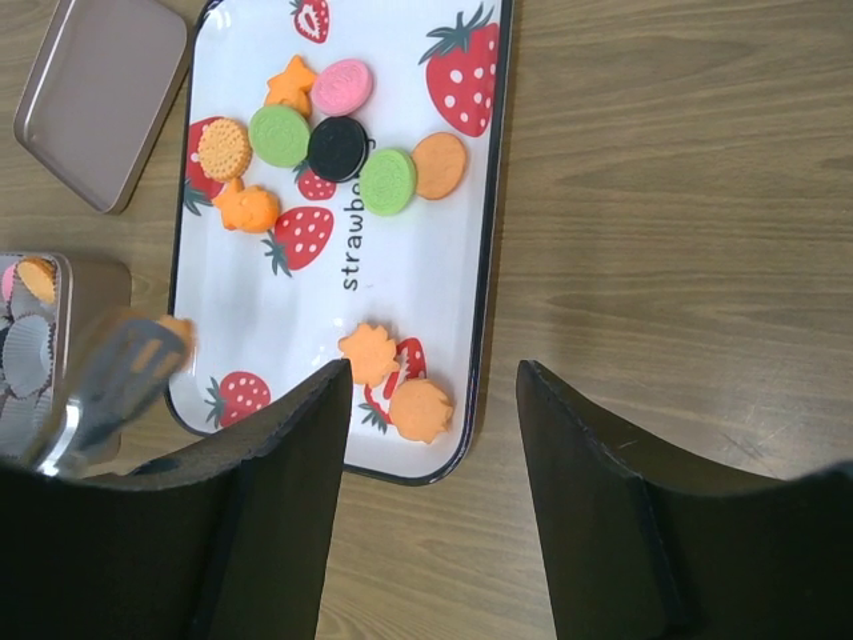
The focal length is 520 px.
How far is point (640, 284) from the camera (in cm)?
29.3
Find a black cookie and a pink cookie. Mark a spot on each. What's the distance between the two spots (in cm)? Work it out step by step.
Black cookie: at (339, 139), depth ≈ 35.8 cm
Pink cookie: at (341, 90), depth ≈ 35.7 cm
Offset in the image plane ≈ 3.4 cm
Depth offset = 35.8 - 35.7 = 0.1 cm
Straight-line distance = √(offset in the image plane² + depth offset²) = √(3.4² + 0.1²) = 3.4 cm
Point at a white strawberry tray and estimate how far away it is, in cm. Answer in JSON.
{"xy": [407, 272], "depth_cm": 34.6}
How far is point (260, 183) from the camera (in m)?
0.396
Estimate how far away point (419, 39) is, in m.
0.344
